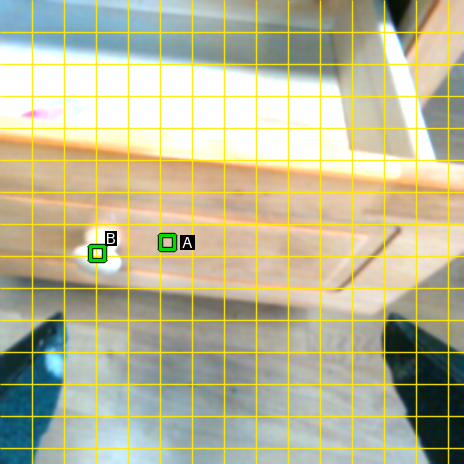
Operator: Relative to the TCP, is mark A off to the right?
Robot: no
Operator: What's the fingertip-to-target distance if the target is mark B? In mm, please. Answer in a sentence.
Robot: The straight-line distance between the gripper tips and mark B is 107 millimetres.
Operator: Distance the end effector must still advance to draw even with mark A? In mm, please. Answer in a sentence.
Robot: Looking down the gripper's axis, the fingertips are behind mark A by 99 millimetres.
